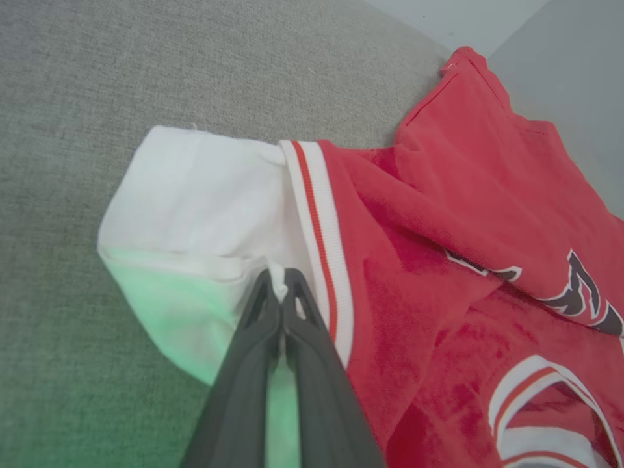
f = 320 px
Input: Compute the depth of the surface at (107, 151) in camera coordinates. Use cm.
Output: about 11.3 cm
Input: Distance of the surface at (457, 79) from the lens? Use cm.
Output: about 22.6 cm
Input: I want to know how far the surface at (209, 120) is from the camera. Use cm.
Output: about 13.7 cm
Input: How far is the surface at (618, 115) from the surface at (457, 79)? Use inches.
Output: about 34.8 in
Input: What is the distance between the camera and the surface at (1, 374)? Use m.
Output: about 0.080 m
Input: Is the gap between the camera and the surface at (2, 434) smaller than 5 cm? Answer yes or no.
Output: no
